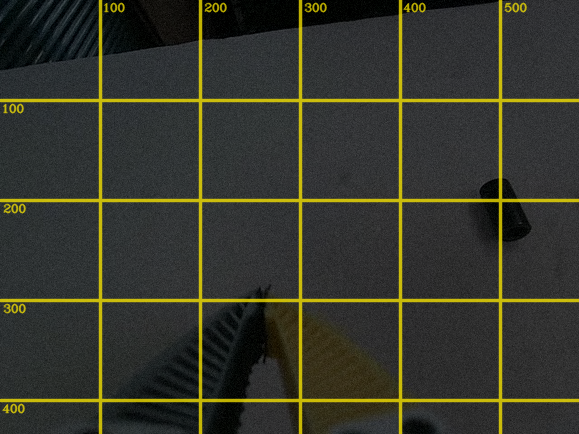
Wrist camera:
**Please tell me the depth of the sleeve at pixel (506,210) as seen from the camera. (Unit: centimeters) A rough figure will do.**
That's 23 cm.

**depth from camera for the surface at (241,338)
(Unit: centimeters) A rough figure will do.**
11 cm or so.

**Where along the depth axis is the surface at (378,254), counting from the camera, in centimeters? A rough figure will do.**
That's 24 cm.

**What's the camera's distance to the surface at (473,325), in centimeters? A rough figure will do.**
Estimated at 21 cm.

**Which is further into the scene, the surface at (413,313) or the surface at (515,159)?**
That's the surface at (515,159).

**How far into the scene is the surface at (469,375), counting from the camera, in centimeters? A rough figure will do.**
Its depth is about 20 cm.

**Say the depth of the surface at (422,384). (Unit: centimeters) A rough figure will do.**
Roughly 20 cm.

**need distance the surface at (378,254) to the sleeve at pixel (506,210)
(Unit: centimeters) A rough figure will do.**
Just about 7 cm.

